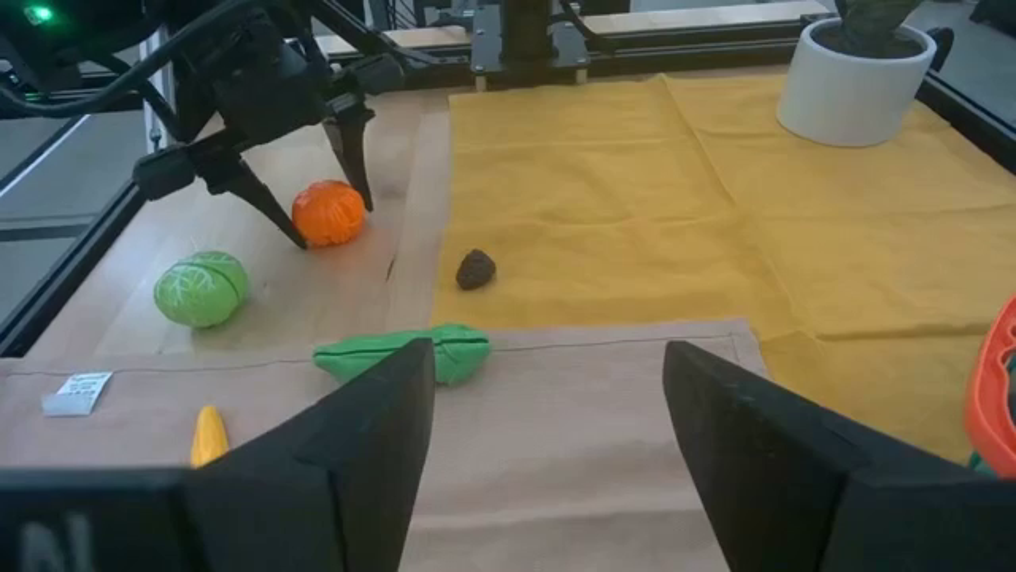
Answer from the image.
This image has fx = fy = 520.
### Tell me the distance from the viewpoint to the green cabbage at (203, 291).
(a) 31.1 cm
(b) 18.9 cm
a

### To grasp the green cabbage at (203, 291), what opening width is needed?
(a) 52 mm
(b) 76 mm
a

